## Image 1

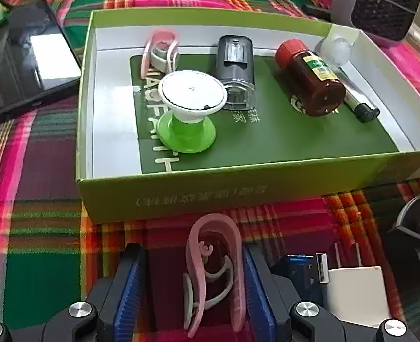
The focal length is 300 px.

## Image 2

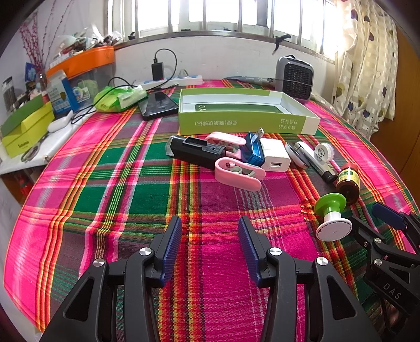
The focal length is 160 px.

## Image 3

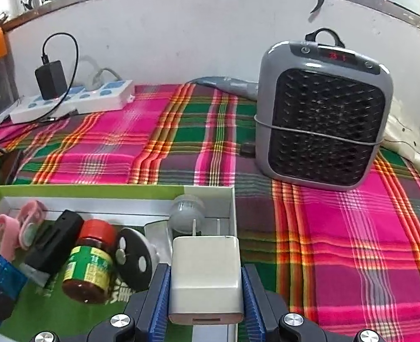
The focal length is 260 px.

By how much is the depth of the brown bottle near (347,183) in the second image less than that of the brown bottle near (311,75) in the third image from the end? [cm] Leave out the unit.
5.8
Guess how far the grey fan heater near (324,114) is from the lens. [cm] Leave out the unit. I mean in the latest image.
18.9
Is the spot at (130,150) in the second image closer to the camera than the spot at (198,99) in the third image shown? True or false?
True.
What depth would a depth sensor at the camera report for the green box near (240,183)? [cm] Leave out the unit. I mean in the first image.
12.6
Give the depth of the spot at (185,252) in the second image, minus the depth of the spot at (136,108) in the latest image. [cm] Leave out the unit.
-27.6
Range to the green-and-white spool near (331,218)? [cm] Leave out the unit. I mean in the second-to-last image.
10.1
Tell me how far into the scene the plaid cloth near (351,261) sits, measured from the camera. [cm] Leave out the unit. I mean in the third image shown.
17.5
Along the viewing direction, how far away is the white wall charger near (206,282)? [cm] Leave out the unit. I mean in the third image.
10.2
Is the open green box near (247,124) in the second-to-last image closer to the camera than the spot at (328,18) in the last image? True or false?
True.
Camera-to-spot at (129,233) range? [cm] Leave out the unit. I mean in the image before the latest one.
11.8
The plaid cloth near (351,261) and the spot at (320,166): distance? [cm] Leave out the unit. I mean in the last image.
8.6
